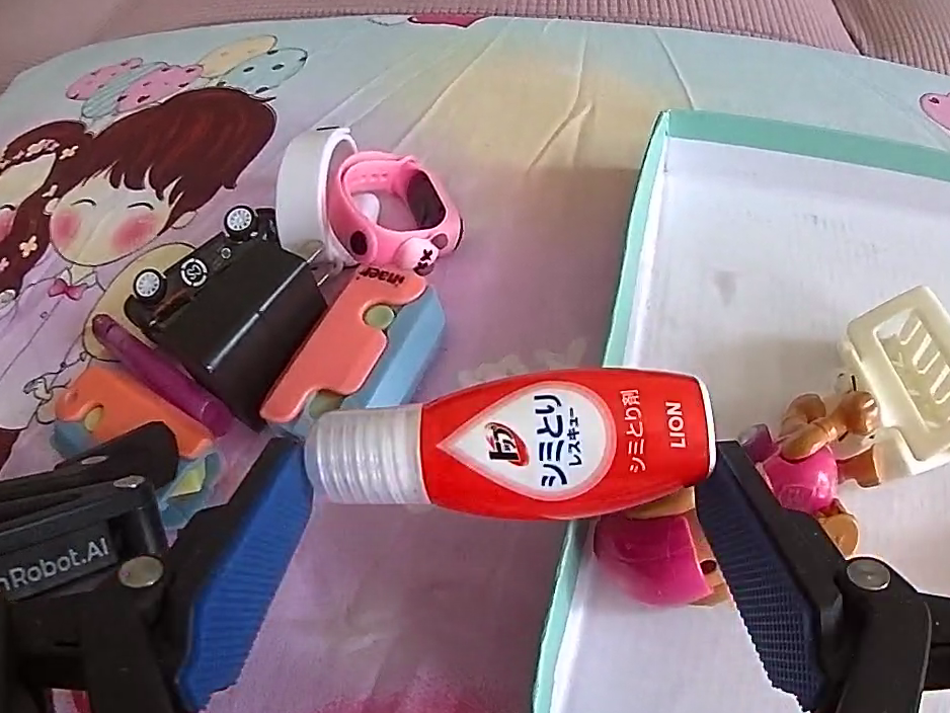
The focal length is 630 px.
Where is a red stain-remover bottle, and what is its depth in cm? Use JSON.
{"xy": [573, 444], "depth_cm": 10.4}
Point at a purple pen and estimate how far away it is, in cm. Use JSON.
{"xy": [151, 367], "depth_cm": 19.9}
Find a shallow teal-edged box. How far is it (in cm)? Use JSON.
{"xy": [893, 156], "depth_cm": 21.5}
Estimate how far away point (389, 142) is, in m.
0.289
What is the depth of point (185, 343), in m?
0.176
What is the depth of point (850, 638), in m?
0.062
